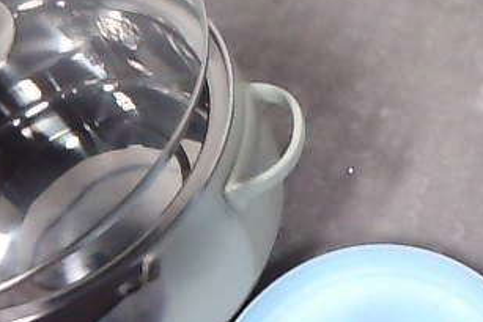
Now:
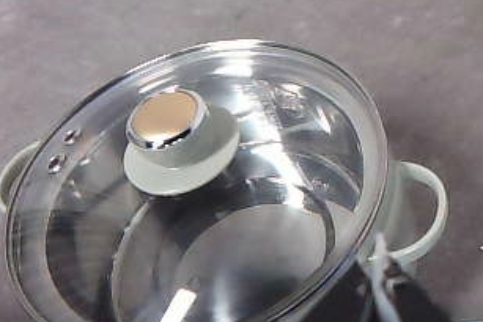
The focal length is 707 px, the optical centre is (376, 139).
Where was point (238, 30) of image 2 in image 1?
out of view
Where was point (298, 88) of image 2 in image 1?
[124, 18]
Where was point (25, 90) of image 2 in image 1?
out of view
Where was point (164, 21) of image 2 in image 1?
out of view
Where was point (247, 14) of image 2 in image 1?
out of view
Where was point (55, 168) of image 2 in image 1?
out of view
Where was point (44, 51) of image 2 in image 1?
out of view
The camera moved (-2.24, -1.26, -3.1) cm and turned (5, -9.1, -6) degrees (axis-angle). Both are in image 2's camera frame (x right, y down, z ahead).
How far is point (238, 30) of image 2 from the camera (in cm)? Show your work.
Match in image 1: out of view, so can't triangulate
Depth by eye ≈ 73.7 cm
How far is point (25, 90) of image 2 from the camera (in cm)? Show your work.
Match in image 1: out of view, so can't triangulate
Depth by eye ≈ 72.9 cm
